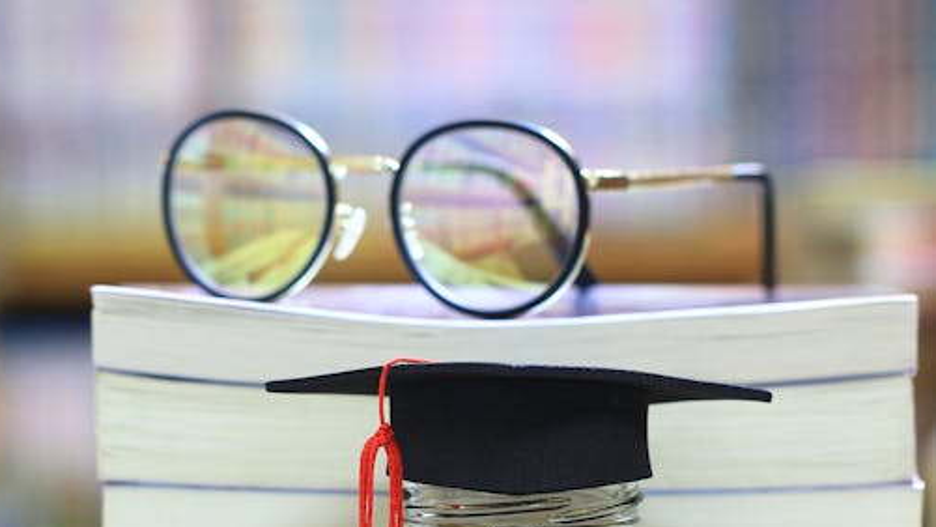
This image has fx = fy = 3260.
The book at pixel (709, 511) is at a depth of 98cm.
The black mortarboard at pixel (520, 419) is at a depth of 88cm.
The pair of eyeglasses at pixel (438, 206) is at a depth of 99cm.
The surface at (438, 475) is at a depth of 89cm.
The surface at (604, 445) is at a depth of 89cm.
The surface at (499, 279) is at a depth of 99cm.
